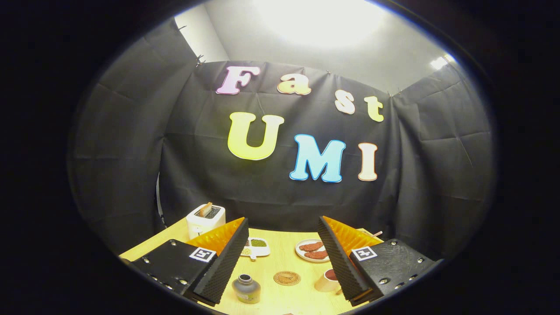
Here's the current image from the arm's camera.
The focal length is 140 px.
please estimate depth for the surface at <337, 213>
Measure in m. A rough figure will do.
Looks like 0.79 meters.
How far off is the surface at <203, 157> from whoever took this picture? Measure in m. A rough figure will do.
0.72 meters, roughly.
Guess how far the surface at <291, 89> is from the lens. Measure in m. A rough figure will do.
Its depth is about 0.83 meters.
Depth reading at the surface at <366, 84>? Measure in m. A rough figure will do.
0.93 meters or so.
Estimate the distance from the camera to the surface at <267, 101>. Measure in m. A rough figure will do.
Close to 0.80 meters.
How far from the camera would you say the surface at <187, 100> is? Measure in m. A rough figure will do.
About 0.72 meters from the camera.
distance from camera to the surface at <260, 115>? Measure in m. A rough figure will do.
I'd say 0.79 meters.
